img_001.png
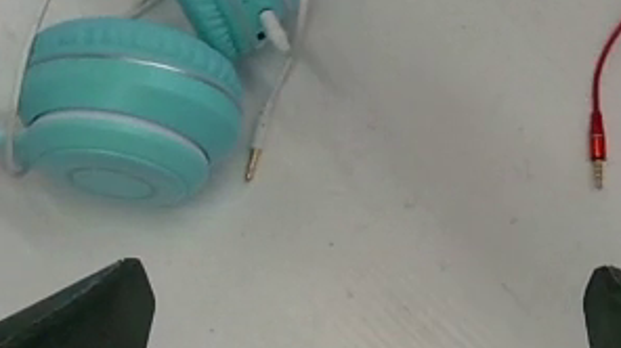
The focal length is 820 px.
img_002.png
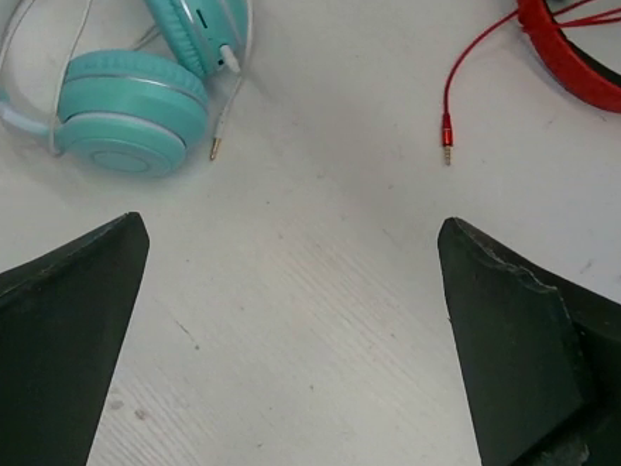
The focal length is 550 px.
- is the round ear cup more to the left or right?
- Left
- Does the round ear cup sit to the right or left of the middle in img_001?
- Left
